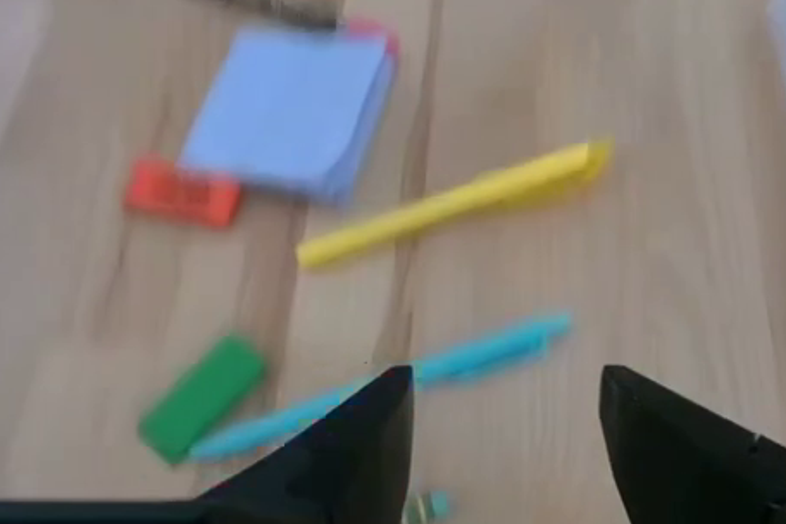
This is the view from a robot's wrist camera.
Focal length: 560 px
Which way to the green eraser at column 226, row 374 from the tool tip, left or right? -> left
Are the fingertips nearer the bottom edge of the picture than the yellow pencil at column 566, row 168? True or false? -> true
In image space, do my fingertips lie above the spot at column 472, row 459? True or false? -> true
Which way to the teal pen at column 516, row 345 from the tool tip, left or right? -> right
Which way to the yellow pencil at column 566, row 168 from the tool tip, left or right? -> right
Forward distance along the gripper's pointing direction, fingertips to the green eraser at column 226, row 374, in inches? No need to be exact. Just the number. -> 3
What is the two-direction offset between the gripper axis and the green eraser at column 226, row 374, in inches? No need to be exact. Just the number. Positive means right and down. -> (-4, 2)
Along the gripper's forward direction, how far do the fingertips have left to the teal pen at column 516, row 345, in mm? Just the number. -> 92
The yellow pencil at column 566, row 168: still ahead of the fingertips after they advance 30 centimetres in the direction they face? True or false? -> false
